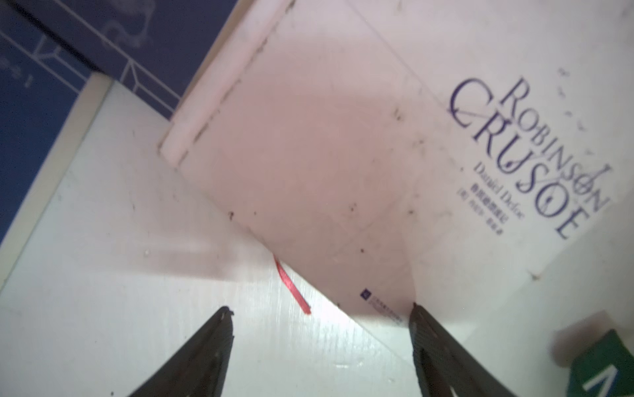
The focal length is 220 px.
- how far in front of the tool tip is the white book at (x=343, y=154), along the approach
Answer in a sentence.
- Along the gripper's pointing direction, the white book at (x=343, y=154) lies ahead of the fingertips by 19 millimeters.
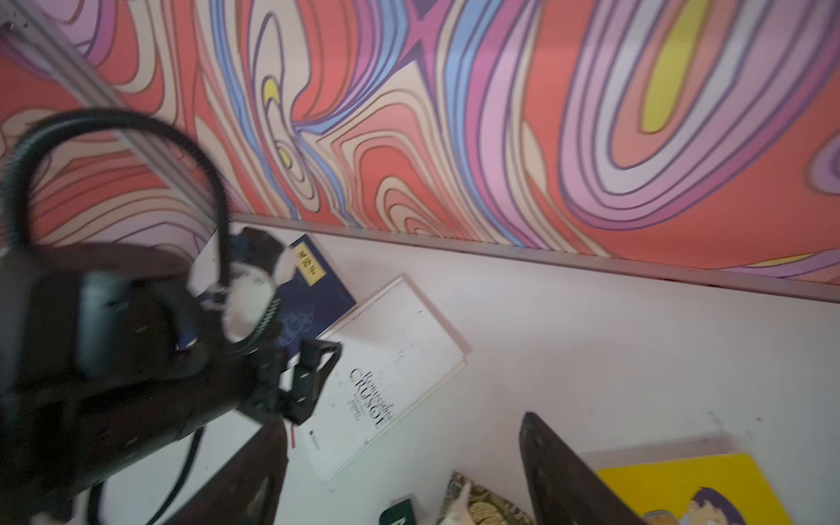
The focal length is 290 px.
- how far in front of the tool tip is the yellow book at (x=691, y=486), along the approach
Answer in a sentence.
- Along the gripper's pointing direction, the yellow book at (x=691, y=486) lies ahead of the fingertips by 103 millimeters.
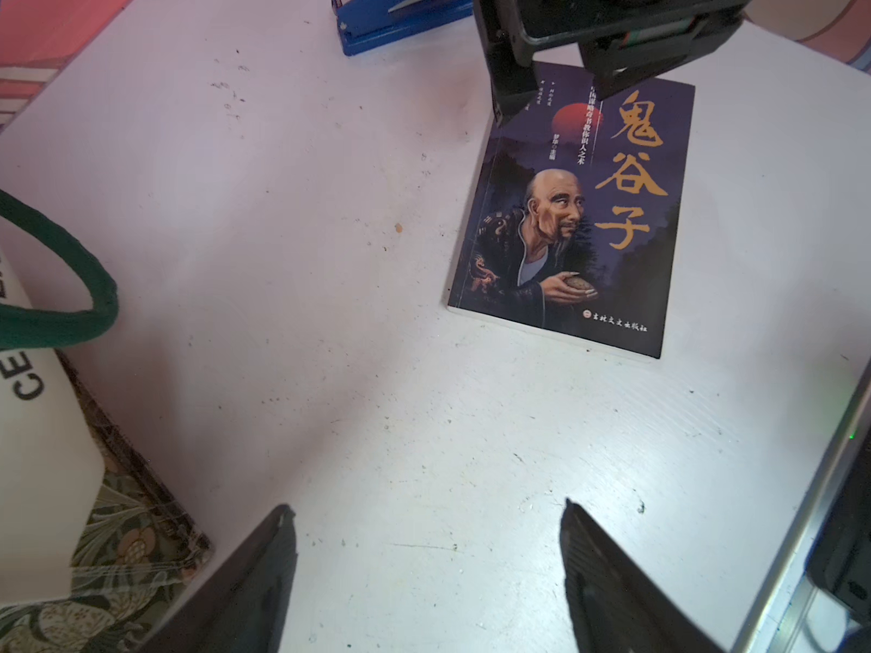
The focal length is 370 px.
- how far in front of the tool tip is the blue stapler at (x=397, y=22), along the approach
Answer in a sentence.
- Along the gripper's pointing direction, the blue stapler at (x=397, y=22) lies ahead of the fingertips by 343 millimeters.
